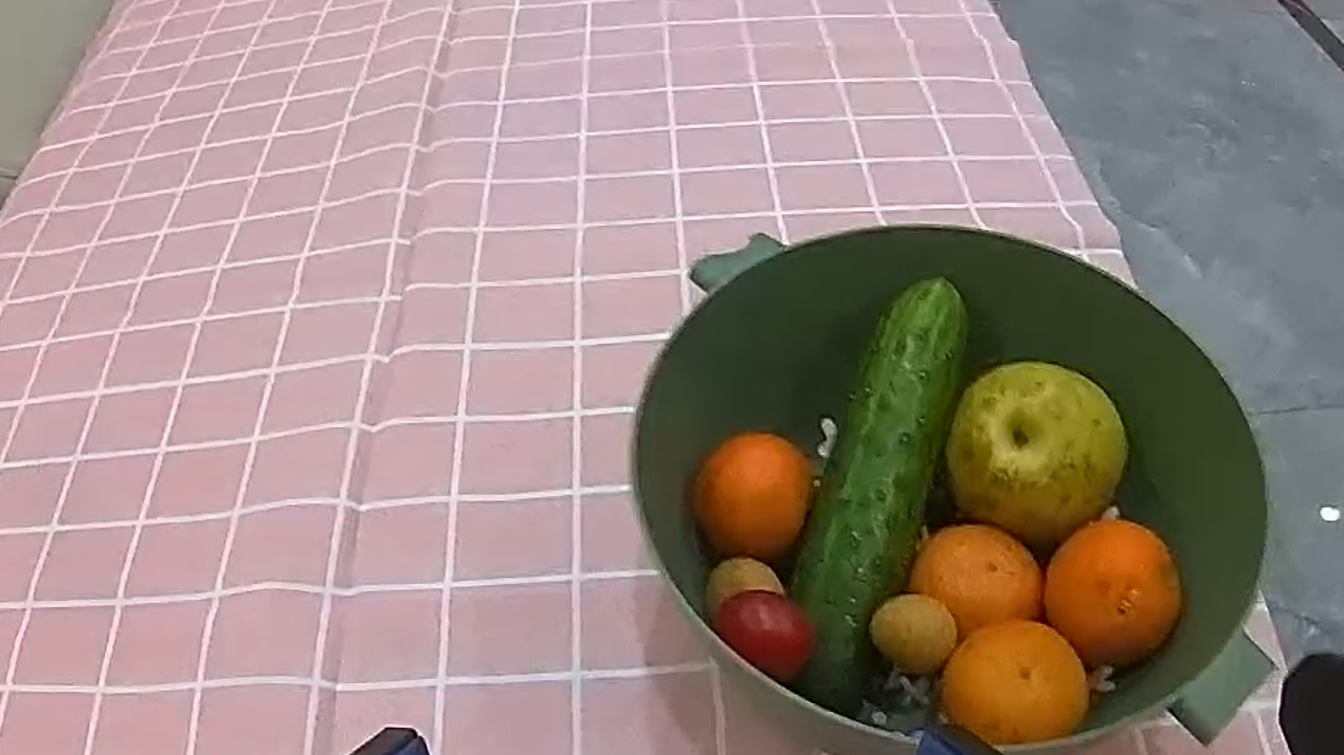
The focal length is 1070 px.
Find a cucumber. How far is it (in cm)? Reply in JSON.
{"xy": [879, 468], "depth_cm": 33.5}
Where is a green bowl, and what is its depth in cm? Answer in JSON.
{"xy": [1200, 410], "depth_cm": 32.3}
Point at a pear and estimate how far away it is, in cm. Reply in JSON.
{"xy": [1038, 453], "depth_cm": 32.1}
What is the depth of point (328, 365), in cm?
44.3
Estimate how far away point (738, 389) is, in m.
0.360
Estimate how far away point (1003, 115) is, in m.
0.532
